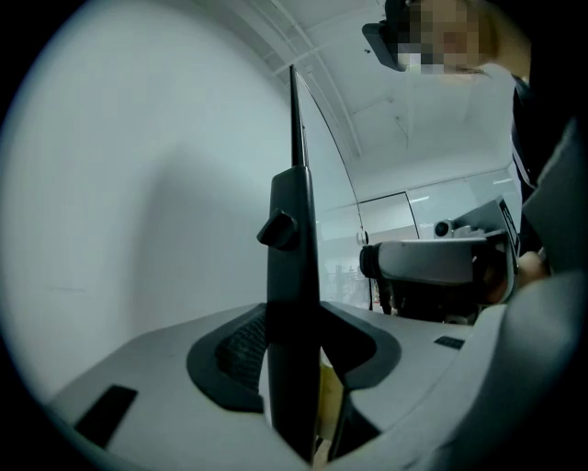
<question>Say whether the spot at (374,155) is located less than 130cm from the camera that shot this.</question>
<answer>no</answer>
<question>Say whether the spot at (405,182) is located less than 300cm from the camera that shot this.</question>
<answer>yes</answer>
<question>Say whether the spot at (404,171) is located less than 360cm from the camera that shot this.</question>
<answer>yes</answer>
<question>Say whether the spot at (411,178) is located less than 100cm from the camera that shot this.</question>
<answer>no</answer>
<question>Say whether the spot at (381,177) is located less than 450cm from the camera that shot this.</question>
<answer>yes</answer>
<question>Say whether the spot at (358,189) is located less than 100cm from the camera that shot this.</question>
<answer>no</answer>
